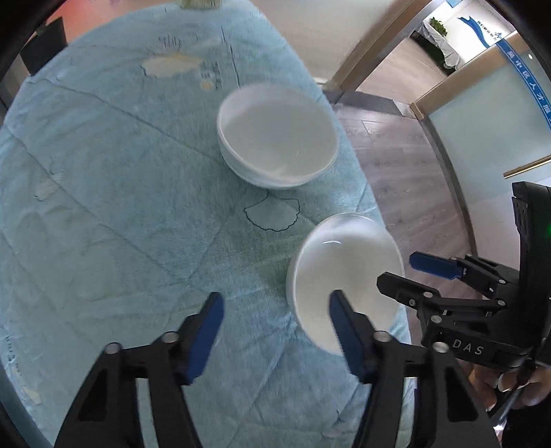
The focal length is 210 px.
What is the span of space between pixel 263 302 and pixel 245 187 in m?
0.110

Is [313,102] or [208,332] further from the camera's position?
[313,102]

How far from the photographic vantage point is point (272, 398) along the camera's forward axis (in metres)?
0.160

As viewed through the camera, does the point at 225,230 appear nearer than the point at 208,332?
No

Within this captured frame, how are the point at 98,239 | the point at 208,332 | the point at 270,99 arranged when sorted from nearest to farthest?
1. the point at 208,332
2. the point at 98,239
3. the point at 270,99

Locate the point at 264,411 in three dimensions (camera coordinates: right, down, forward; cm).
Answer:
(-1.1, 18.8, 15.3)

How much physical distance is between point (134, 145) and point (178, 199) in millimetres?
88

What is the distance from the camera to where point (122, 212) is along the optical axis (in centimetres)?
16.7

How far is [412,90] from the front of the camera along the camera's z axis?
1439 mm

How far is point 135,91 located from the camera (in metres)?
0.197

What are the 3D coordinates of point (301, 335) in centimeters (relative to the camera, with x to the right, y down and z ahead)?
(2.6, 10.6, 18.5)

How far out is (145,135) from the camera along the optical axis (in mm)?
190

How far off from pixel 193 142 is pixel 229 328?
18.8 centimetres

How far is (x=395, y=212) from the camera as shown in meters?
0.923

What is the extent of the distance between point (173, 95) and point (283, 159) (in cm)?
17.1

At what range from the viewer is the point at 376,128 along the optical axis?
1047mm

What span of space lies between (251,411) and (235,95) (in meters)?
0.318

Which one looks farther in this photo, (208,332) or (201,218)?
(201,218)

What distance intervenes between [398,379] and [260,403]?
0.174m

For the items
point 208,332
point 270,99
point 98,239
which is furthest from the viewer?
point 270,99

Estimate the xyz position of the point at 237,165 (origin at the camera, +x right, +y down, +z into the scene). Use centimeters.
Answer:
(-3.1, -4.8, 16.9)

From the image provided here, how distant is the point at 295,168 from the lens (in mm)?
189

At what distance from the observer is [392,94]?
1.256 meters
